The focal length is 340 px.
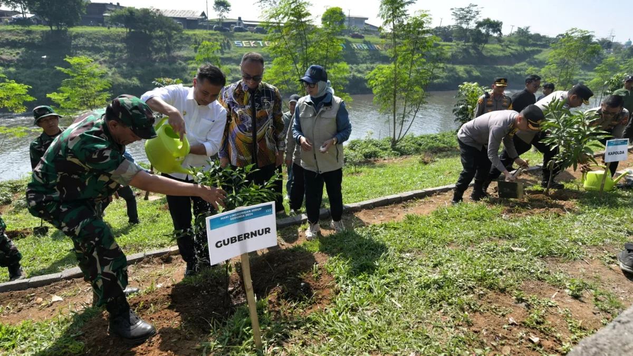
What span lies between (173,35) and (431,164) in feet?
129

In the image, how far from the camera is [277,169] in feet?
14.2

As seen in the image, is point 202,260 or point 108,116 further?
point 202,260

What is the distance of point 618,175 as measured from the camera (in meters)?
5.65

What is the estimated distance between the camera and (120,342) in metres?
2.36

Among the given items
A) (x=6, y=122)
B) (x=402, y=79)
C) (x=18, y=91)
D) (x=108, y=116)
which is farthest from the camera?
(x=6, y=122)

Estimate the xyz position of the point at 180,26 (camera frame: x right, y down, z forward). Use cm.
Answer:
(-1672, -1863, 4238)

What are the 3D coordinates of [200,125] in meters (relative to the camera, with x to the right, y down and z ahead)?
(-1.02, -0.46, 3.01)

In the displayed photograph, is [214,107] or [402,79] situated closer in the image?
[214,107]

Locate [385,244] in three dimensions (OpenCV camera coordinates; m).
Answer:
(0.72, 0.69, 3.60)

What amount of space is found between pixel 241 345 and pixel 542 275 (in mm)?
2498

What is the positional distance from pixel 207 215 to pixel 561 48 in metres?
23.5

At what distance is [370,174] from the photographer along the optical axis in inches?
335

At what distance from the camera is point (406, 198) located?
217 inches

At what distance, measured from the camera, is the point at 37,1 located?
3453 cm

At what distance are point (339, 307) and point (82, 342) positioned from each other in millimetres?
1801

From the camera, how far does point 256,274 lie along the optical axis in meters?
3.11

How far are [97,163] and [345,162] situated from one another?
919cm

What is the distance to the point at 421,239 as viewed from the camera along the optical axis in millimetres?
3666

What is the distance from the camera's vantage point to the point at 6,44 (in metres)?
33.9

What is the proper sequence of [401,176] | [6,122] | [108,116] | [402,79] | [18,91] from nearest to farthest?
[108,116], [401,176], [18,91], [402,79], [6,122]

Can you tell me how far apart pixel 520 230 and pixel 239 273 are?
2.97 metres

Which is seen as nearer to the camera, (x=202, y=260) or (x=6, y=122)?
(x=202, y=260)
